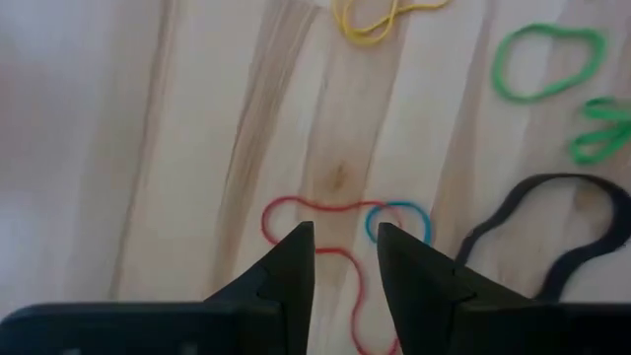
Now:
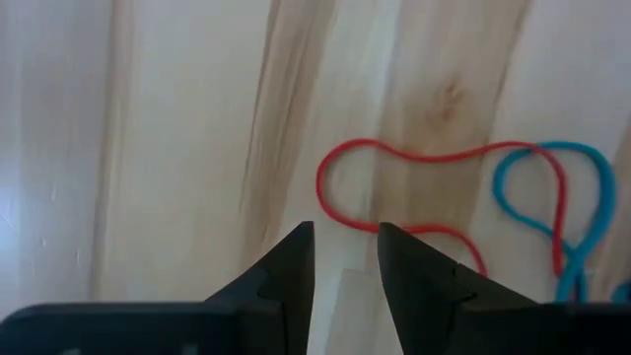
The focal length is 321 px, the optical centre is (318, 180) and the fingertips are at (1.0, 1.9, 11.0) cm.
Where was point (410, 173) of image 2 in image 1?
[317, 217]
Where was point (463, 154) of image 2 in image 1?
[348, 206]
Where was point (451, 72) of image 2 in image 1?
[340, 161]
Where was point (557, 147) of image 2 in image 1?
[399, 204]
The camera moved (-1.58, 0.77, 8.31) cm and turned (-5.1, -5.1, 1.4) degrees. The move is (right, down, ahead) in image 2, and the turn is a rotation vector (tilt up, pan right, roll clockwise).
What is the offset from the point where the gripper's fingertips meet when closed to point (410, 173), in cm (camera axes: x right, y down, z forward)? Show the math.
Same point in image 1: (317, 217)
Lens distortion: small
Without the rotation = (317, 217) rotated by (5.1, 5.1, -1.4) degrees = (346, 188)
Parallax in x = 346 - 410 = -64 px
Pixels from centre = 346 - 318 = 28 px
Depth = (focal length * move right - pixels from centre * move ahead) / parallax = (321 * (-1.58) - 28 * 8.31) / (-64) = (-507.18 - 232.68) / (-64) = -739.86 / (-64) = 11.6 cm
Right of the camera = (x - centre x) * depth / focal length = (410 - 318) * 11.6 / 321 = 3.3 cm
Down from the camera = (y - centre y) * depth / focal length = (173 - 180) * 11.6 / 321 = -0.3 cm
From the fingertips = (right, down, depth) - fingertips = (3.3, -0.3, 11.6) - (1.0, 1.9, 11.0) = (2.3, -2.2, 0.6) cm
Between the fingers? no
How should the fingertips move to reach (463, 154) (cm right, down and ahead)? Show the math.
Same point in image 1: (348, 206)
Lens distortion: small
Without the rotation = (348, 206) rotated by (5.1, 5.1, -1.4) degrees = (377, 176)
Parallax in x = 377 - 463 = -86 px
Pixels from centre = 377 - 318 = 59 px
Depth = (focal length * move right - pixels from centre * move ahead) / parallax = (321 * (-1.58) - 59 * 8.31) / (-86) = (-507.18 - 490.29) / (-86) = -997.47 / (-86) = 11.6 cm
Right of the camera = (x - centre x) * depth / focal length = (463 - 318) * 11.6 / 321 = 5.2 cm
Down from the camera = (y - centre y) * depth / focal length = (154 - 180) * 11.6 / 321 = -0.9 cm
From the fingertips = (right, down, depth) - fingertips = (5.2, -0.9, 11.6) - (1.0, 1.9, 11.0) = (4.2, -2.8, 0.6) cm
Between the fingers? no
